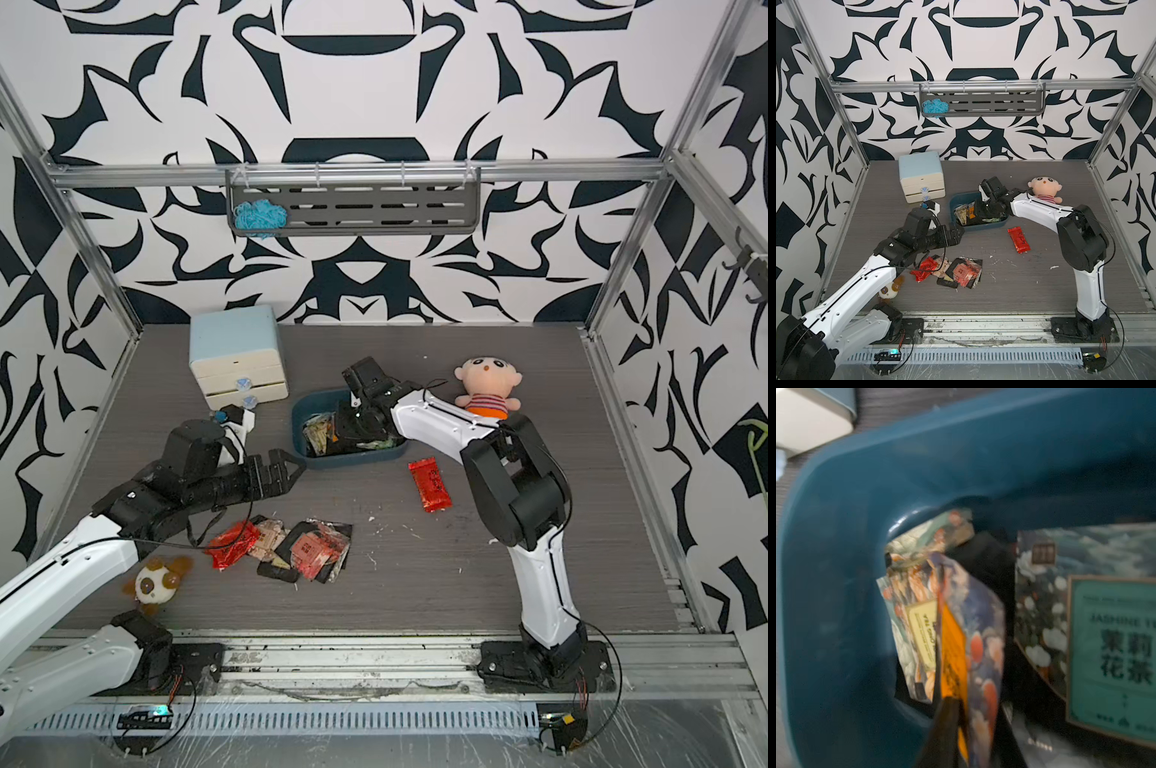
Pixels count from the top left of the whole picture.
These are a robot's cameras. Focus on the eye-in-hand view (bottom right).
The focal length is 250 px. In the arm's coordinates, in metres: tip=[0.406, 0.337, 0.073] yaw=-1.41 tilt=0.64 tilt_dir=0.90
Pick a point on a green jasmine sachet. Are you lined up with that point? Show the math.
Green jasmine sachet: pixel (1130, 660)
Spot straight below the gripper: (992, 691)
Error right in the picture ≈ 0.050 m
Error up in the picture ≈ 0.022 m
Picture right, in the arm's axes = (cos(yaw), sin(yaw)) = (cos(-1.41), sin(-1.41)) = (0.160, -0.987)
Picture up, in the arm's axes = (-sin(yaw), cos(yaw)) = (0.987, 0.160)
Move = error right * picture right + error up * picture up = 0.050 * (0.160, -0.987) + 0.022 * (0.987, 0.160) = (0.030, -0.046) m
Target = tip + move = (0.406, 0.337) + (0.030, -0.046) = (0.436, 0.291) m
Distance to move = sqrt(0.030^2 + (-0.046)^2) = 0.055 m
Lined up (within 0.02 m)? 0.055 >= 0.02, so no
